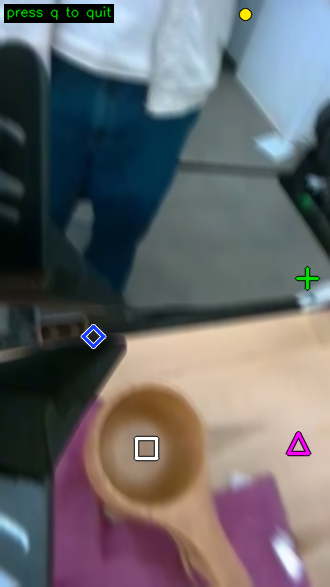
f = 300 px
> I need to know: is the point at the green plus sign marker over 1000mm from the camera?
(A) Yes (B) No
(A) Yes
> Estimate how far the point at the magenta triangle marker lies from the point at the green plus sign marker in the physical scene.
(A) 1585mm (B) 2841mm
(A) 1585mm
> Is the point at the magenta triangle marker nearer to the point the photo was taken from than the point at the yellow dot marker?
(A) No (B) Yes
(B) Yes
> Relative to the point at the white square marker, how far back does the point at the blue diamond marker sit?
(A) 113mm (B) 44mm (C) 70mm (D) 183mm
(B) 44mm
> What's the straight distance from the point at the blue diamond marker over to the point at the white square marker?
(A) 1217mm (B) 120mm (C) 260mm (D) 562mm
(B) 120mm
